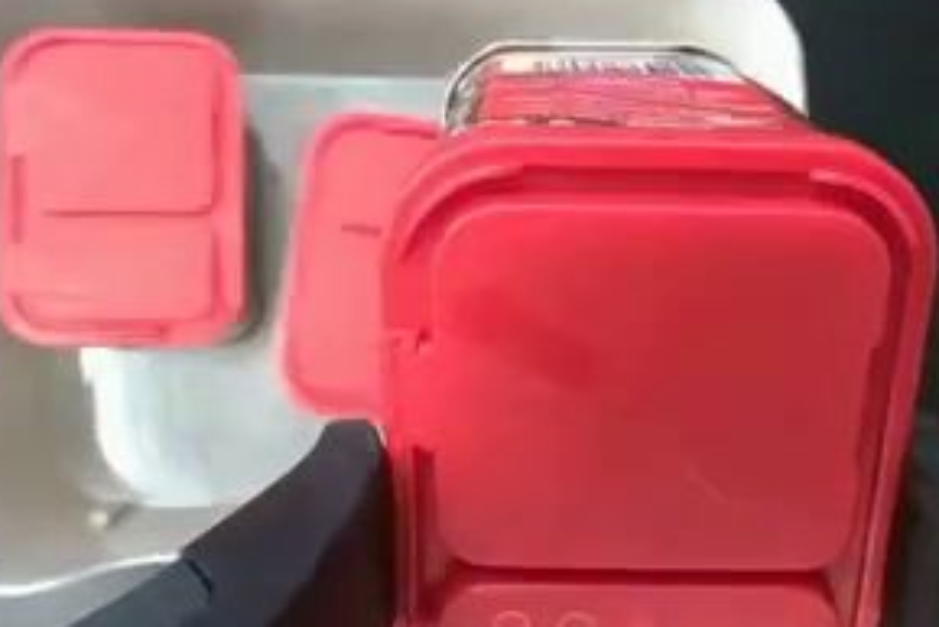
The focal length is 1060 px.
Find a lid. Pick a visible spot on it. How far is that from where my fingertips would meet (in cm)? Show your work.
Where the fingertips would meet: at (630, 477), depth ≈ 11.0 cm
Lid: at (121, 251), depth ≈ 21.5 cm
Ahead = object depth - fingertip depth = 21.5 - 11.0 = 10.5 cm
Right of the fingertips ≈ -9.4 cm
Down from the fingertips ≈ -2.8 cm
Distance = √(ahead² + right² + down²) = √(10.5² + (-9.4)² + (-2.8)²) = 14.4 cm
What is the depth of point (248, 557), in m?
0.07
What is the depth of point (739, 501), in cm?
9.3
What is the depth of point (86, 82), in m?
0.22
